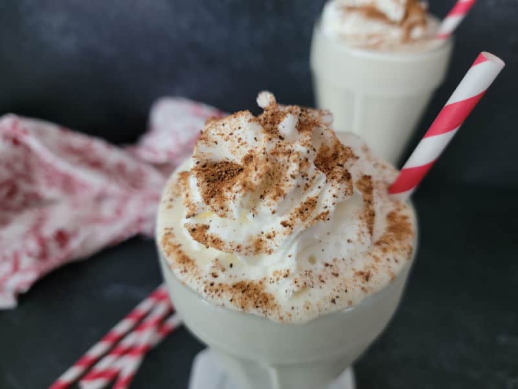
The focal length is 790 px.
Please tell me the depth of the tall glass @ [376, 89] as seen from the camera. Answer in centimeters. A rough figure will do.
45 cm
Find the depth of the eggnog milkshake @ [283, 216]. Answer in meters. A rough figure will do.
0.27 m
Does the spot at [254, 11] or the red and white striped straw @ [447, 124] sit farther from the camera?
The spot at [254, 11]
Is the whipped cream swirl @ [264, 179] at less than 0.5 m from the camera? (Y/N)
Y
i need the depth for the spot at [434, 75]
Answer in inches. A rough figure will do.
17 in
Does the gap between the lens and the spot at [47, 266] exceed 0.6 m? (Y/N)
N
